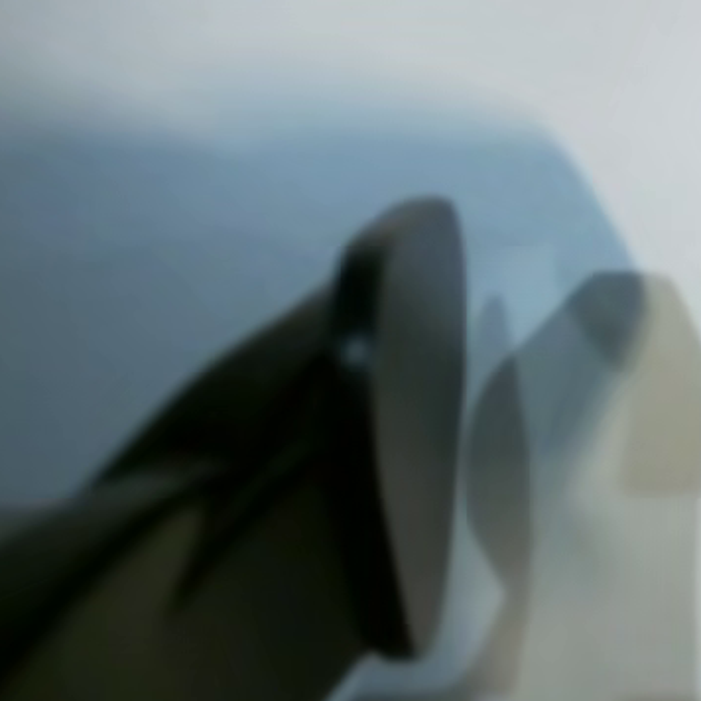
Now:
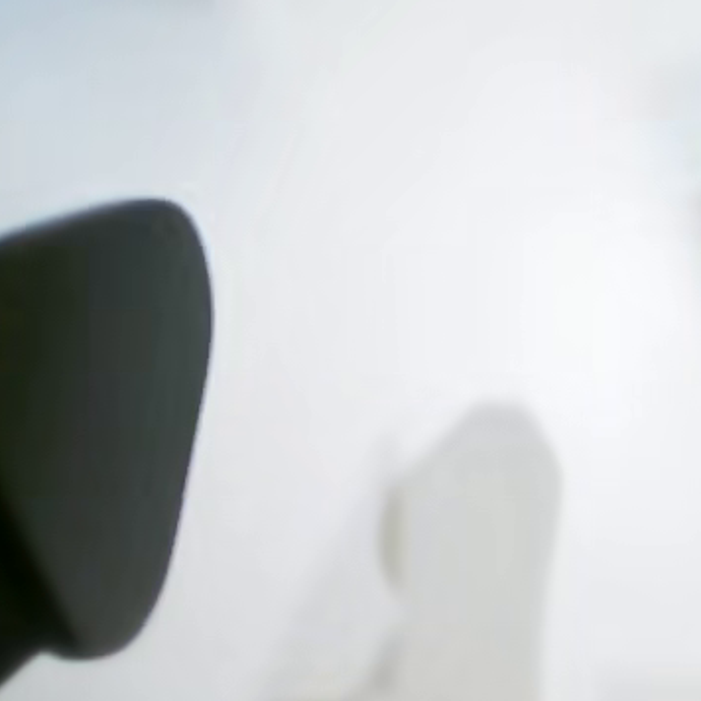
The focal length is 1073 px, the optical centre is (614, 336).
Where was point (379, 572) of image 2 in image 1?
out of view
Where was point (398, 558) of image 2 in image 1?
out of view
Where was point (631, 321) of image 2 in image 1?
out of view
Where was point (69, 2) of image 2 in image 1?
out of view
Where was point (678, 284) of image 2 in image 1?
out of view
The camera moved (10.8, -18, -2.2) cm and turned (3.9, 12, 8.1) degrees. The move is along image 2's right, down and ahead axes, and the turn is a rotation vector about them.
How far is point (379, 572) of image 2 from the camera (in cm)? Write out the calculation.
In image 1: out of view, so can't triangulate
Depth ≈ 20.4 cm
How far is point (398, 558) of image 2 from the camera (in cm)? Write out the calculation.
In image 1: out of view, so can't triangulate
Depth ≈ 20.5 cm
